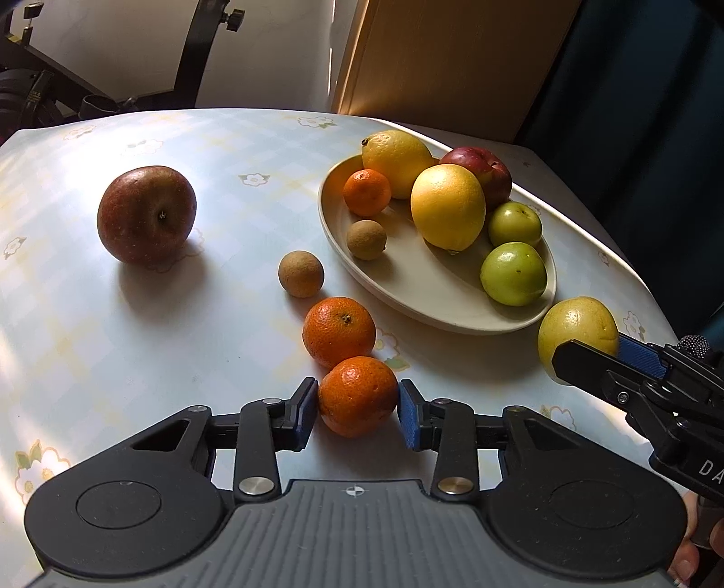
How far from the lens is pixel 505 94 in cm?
41.7

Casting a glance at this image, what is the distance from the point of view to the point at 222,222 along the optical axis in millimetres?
222

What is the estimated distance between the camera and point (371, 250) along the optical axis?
21.4 cm

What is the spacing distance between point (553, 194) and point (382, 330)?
376mm

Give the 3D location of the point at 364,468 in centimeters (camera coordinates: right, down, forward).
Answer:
(0.2, 7.8, 15.0)

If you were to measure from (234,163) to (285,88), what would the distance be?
2.535 feet

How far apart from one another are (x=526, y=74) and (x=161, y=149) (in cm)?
51.6

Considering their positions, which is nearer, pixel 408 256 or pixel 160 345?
pixel 160 345

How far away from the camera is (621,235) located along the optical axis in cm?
41.1

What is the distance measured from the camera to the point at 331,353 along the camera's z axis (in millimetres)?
160

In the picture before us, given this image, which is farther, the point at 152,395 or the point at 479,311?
the point at 479,311

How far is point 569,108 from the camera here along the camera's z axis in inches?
16.27

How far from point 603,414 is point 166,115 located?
1.756ft

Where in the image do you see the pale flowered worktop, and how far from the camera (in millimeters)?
[135,325], 161 millimeters

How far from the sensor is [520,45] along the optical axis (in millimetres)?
342

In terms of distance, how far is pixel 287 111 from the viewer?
361mm

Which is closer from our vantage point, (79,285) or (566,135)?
(79,285)

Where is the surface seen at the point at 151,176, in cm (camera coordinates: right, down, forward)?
(-11.7, -7.4, 15.4)
